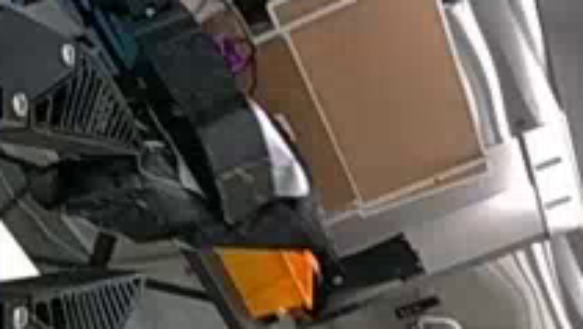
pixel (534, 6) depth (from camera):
4.09 m
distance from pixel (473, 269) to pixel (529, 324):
0.77 m
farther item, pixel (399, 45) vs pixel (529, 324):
pixel (529, 324)
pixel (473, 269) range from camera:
4.91 m
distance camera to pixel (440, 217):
5.62 m
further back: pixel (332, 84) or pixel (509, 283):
pixel (509, 283)
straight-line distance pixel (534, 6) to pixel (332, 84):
1.63 m
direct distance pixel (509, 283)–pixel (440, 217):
0.96 m
